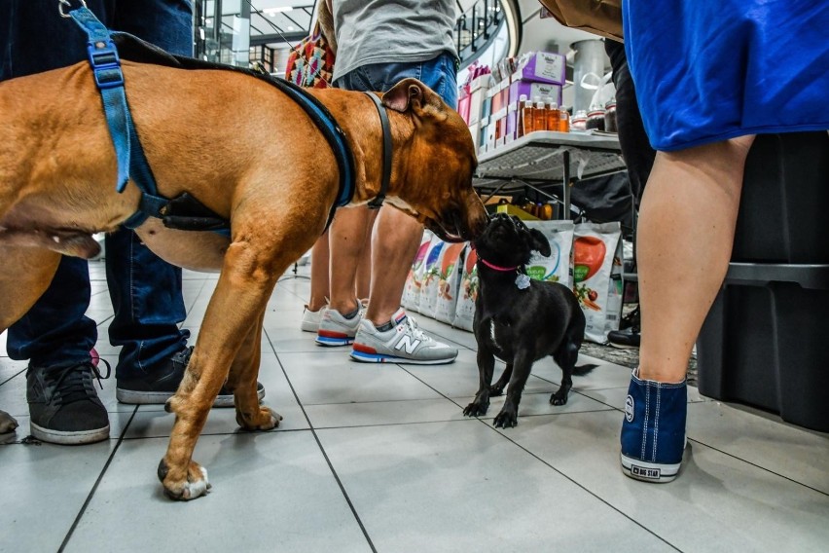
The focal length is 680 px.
What's the range from the camera to the black sneaker at (x=167, y=385)?
(A) 1.253 metres (B) 4.596 metres (C) 2.400 metres (D) 0.654 metres
Answer: A
What's the range from the camera to the pet food bag at (x=598, y=276)?
(A) 1.316 metres (B) 3.239 metres (C) 2.065 metres (D) 5.081 metres
Answer: C
What's the range from the camera to the blue converse sneaker at (x=654, y=429)?
(A) 1.001 metres (B) 0.605 metres
Answer: A
What's the range from the camera to the white sneaker at (x=399, y=344)?
(A) 6.318 metres (B) 12.153 metres (C) 3.284 metres (D) 1.707 metres
Answer: D
What's the range from the camera to the spot at pixel (x=789, y=232)?
(A) 1.077 metres (B) 0.723 metres
Answer: A
